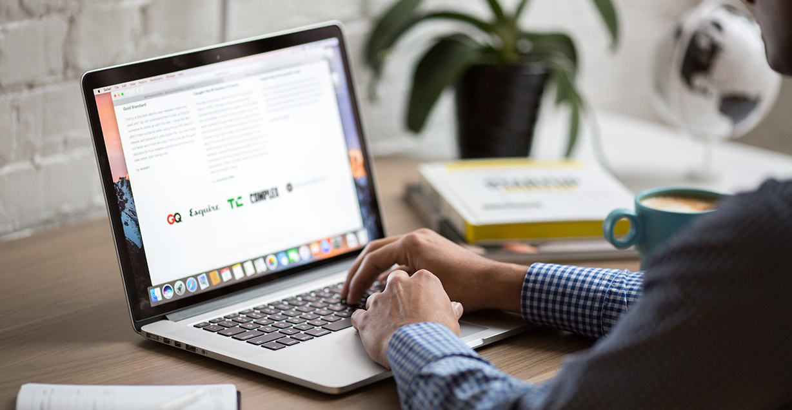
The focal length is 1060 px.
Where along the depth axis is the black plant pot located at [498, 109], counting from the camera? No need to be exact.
140 centimeters
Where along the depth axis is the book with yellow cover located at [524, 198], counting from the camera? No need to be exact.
121 centimeters
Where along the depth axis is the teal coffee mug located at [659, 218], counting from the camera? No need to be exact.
104 centimeters
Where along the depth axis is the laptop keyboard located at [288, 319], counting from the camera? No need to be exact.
99 centimeters
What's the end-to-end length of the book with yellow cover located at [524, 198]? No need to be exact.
24 centimeters
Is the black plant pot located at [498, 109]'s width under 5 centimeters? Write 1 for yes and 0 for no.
0
